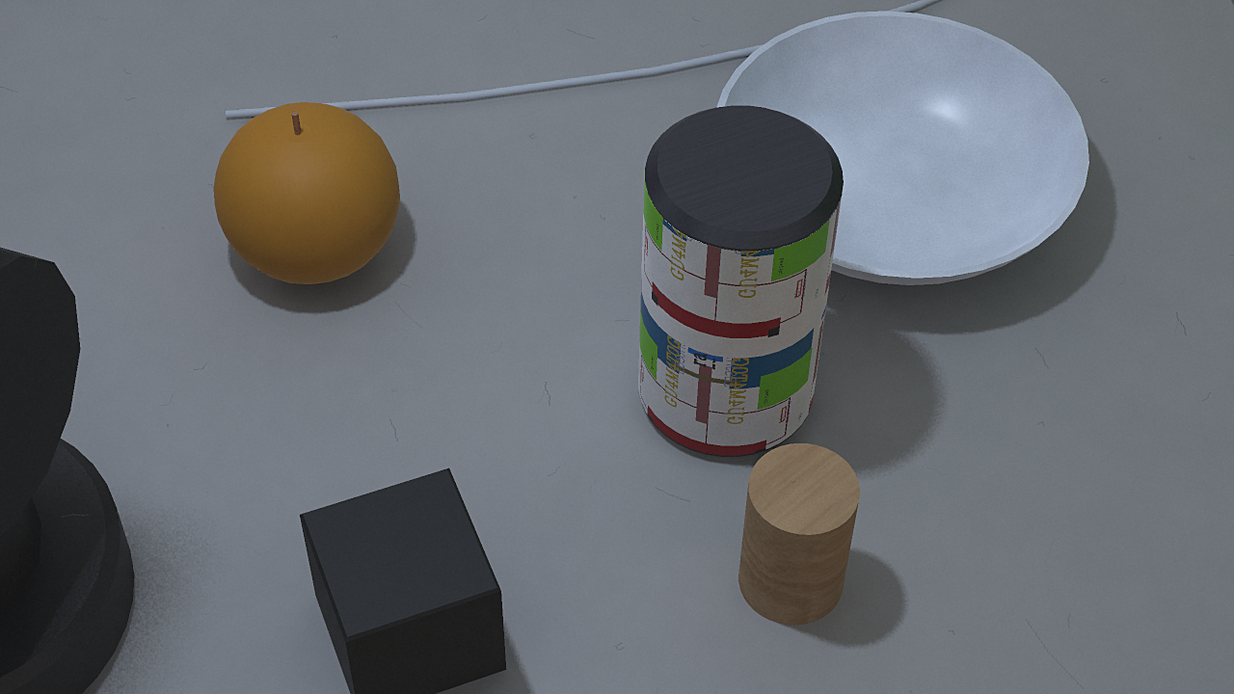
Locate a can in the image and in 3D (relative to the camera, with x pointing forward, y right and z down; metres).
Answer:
(735, 277), at (0.657, 0.039, -0.023)

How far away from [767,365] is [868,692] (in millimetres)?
116

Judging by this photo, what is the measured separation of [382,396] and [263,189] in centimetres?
8.9

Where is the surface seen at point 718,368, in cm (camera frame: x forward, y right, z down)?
(69.6, 3.5, 0.8)

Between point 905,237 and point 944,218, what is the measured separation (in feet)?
0.065

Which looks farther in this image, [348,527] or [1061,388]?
[1061,388]

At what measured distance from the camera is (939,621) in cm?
69.7

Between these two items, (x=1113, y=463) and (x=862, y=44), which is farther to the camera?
(x=862, y=44)

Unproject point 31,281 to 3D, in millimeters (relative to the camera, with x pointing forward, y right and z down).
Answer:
(580, -169, -19)

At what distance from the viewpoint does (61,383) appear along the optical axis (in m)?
0.615

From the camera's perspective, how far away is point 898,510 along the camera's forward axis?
0.726m

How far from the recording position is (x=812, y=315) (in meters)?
0.691

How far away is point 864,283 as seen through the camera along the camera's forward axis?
79.4cm

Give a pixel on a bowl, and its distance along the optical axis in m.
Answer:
[925,140], 0.839 m

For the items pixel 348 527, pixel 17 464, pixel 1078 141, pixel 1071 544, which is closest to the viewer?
pixel 17 464

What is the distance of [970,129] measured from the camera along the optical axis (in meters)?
0.837

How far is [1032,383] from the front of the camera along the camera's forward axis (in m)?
0.764

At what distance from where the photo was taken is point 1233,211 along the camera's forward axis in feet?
2.693

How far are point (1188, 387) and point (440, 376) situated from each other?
0.932ft
